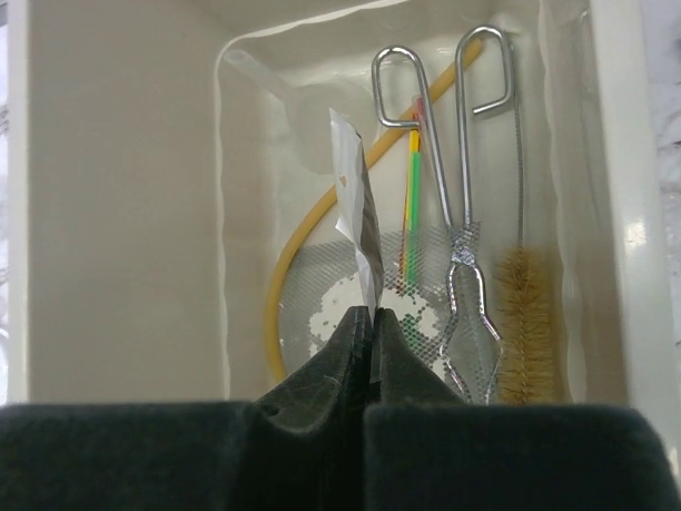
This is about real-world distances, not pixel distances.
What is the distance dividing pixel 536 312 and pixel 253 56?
0.21m

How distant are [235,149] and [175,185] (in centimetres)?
5.4

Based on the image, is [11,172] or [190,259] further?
[190,259]

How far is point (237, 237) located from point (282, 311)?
0.05 m

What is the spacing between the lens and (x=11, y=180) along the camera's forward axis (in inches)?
7.50

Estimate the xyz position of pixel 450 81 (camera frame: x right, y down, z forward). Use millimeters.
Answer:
(61, -97, 265)

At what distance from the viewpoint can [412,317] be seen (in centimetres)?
24.0

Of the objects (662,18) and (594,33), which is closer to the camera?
(594,33)

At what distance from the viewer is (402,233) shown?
273mm

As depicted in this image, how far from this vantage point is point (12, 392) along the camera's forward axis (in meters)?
0.18

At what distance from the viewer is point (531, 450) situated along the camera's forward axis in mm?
30

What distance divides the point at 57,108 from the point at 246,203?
0.11m

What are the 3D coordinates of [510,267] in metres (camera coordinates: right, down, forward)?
(0.087, 0.006, 0.238)

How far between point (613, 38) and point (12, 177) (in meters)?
0.20

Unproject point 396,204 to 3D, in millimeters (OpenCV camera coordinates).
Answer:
(33, -29, 276)

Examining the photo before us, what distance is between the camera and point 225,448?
0.108 ft

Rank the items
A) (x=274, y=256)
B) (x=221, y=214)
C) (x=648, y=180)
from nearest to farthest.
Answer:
(x=648, y=180)
(x=221, y=214)
(x=274, y=256)

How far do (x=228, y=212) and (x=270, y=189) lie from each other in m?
0.04

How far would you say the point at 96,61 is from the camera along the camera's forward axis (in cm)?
21.4

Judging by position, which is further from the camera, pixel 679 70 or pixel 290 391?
pixel 679 70

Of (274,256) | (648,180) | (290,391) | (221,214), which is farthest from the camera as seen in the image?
(274,256)

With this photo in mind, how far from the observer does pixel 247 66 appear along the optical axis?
0.29 meters

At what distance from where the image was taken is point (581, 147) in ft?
0.51
